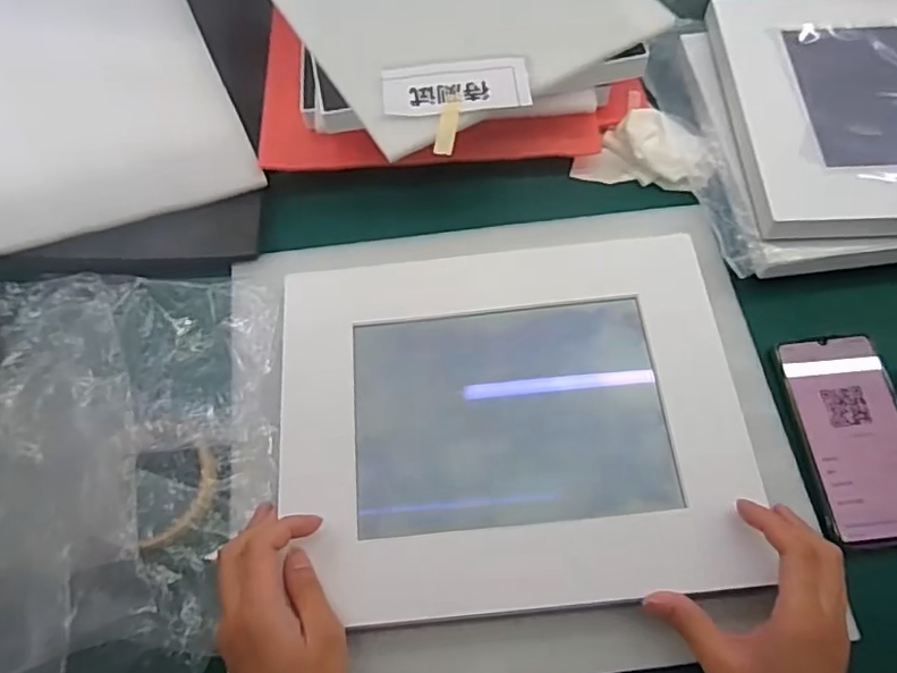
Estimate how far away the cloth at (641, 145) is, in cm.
52.7
